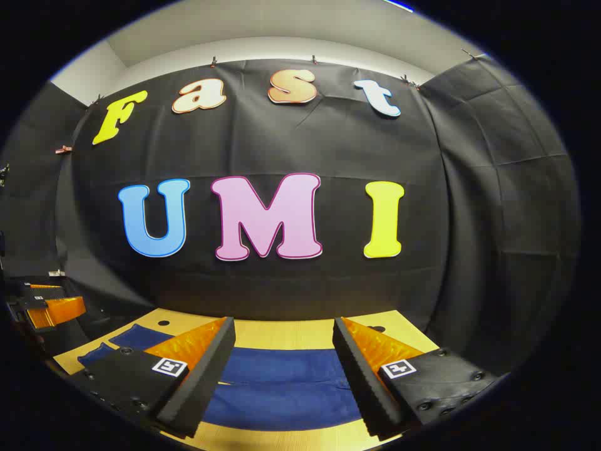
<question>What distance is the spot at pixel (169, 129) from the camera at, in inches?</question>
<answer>20.9 in</answer>
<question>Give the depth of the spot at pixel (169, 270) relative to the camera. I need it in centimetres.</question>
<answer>58.9 cm</answer>
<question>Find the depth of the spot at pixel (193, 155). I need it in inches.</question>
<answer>21.9 in</answer>
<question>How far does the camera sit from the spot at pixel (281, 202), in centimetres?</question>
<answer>59.0 cm</answer>
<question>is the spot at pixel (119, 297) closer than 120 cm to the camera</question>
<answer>yes</answer>
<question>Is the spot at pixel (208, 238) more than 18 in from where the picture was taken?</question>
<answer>yes</answer>
